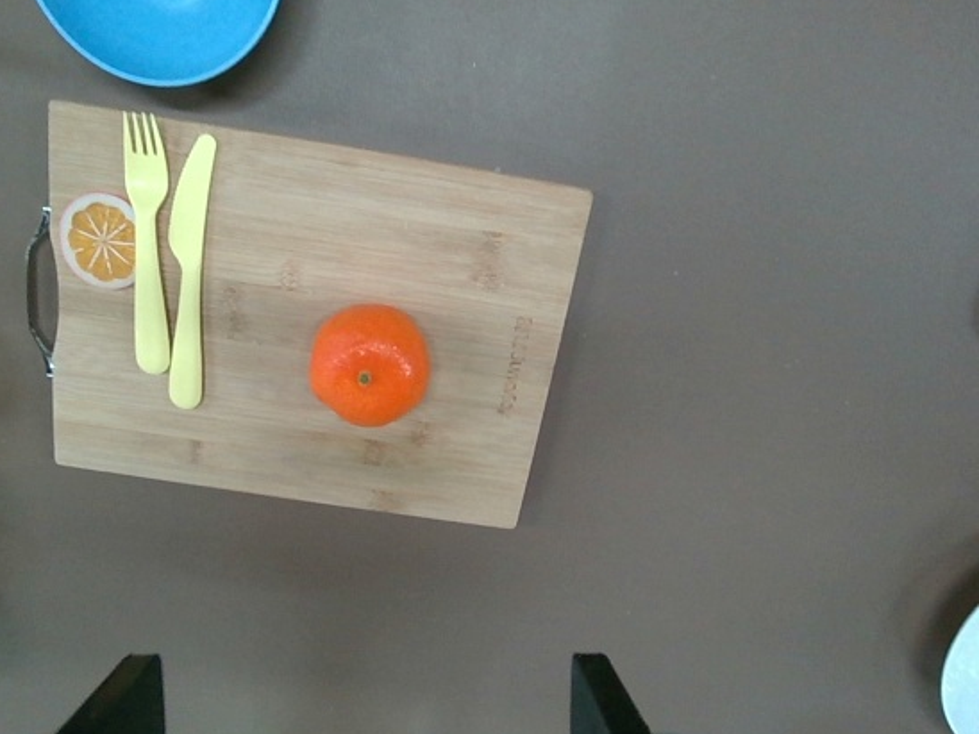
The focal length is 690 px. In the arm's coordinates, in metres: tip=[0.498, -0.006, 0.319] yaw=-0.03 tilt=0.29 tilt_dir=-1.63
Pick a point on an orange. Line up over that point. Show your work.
Orange: at (370, 363)
Spot straight below the gripper: (397, 353)
Offset right in the picture ≈ -0.015 m
Offset up in the picture ≈ -0.004 m
Picture right, in the arm's axes = (cos(yaw), sin(yaw)) = (cos(-0.03), sin(-0.03)) = (1.000, -0.030)
Picture up, in the arm's axes = (-sin(yaw), cos(yaw)) = (0.030, 1.000)
Move = offset right × picture right + offset up × picture up = -0.015 × (1.000, -0.030) + (-0.004) × (0.030, 1.000) = (-0.015, -0.004) m
New position = tip + move = (0.498, -0.006) + (-0.015, -0.004) = (0.483, -0.010) m
Length of the move = √((-0.015)² + (-0.004)²) = 0.016 m
Lined up already (within 0.02 m)? 0.016 < 0.02, so yes
